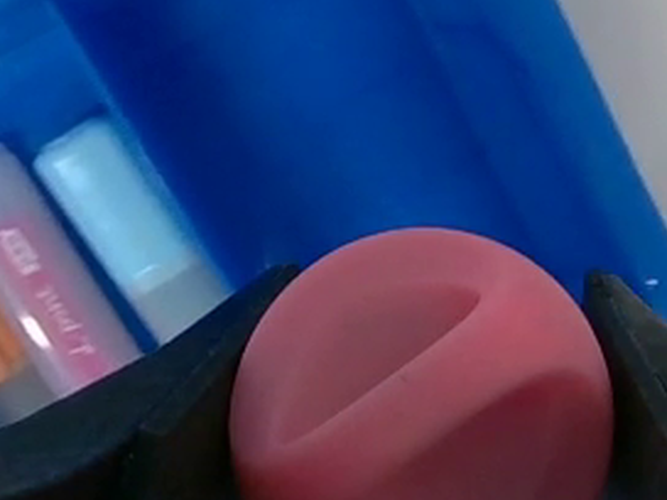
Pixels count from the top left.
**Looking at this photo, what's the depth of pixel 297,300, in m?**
I'd say 0.109 m.

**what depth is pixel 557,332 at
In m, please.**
Somewhere near 0.103 m.

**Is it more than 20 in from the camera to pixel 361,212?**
no

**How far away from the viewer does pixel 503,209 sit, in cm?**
28.6 cm, roughly.

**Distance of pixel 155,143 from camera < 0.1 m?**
no

